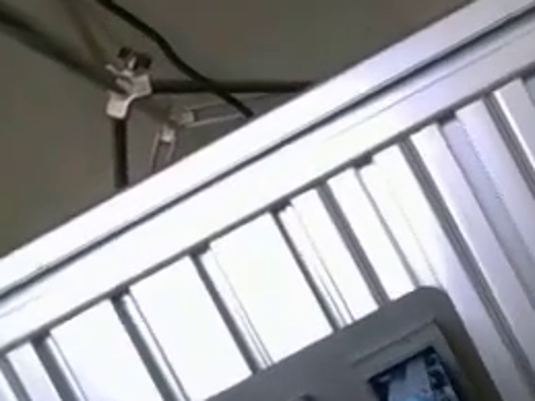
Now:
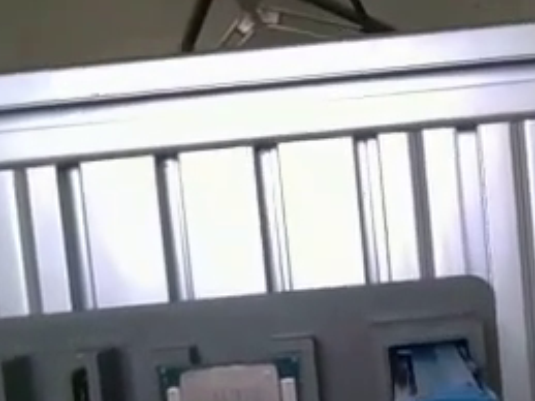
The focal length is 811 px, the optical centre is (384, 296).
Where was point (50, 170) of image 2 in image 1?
[27, 347]
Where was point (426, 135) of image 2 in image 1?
[331, 183]
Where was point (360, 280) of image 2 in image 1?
[327, 330]
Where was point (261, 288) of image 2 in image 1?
[246, 373]
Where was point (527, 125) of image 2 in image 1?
[414, 138]
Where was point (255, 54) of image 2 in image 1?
[158, 177]
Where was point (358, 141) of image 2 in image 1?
[277, 212]
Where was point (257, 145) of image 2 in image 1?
[192, 252]
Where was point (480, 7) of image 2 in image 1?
[370, 28]
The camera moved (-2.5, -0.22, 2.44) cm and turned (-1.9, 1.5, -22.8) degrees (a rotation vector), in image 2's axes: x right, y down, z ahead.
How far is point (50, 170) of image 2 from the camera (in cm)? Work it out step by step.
In image 1: (27, 347)
Lens distortion: small
Corrected for the turn = (27, 347) rotated by (1.9, -1.5, 22.8) degrees = (15, 173)
Parallax in x = 15 − 50 = -35 px
Pixels from centre = 15 − 384 = -369 px
Depth = (focal length × move right − pixels from centre × move ahead) ÷ parallax = (811 × (-2.5) − (-369) × 2.44) ÷ (-35) = (-2027.5 − (-900.36)) ÷ (-35) = -1127.14 ÷ (-35) = 32.2 cm
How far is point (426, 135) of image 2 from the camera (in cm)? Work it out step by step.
In image 1: (331, 183)
Lens distortion: small
Corrected for the turn = (331, 183) rotated by (1.9, -1.5, 22.8) degrees = (363, 140)
Parallax in x = 363 − 426 = -63 px
Pixels from centre = 363 − 384 = -21 px
Depth = (focal length × move right − pixels from centre × move ahead) ÷ parallax = (811 × (-2.5) − (-21) × 2.44) ÷ (-63) = (-2027.5 − (-51.24)) ÷ (-63) = -1976.26 ÷ (-63) = 31.4 cm
